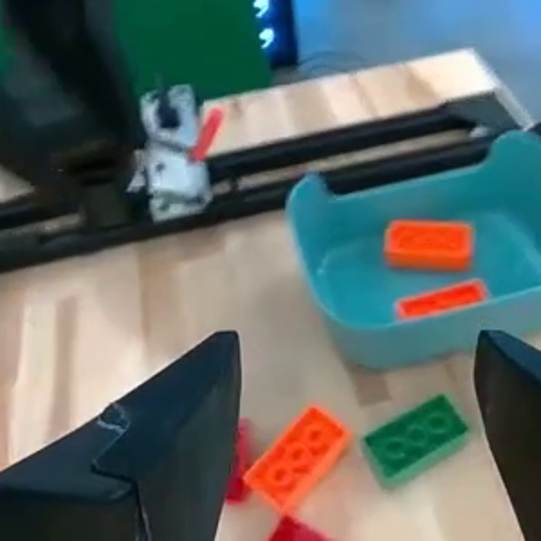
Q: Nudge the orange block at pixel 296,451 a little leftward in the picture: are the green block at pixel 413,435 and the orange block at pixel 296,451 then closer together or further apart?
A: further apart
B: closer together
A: A
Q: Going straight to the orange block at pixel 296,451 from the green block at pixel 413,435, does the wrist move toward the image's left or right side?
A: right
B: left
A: B
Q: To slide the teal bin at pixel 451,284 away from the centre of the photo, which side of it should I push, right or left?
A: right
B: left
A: B
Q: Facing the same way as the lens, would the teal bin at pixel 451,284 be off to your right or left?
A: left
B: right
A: B
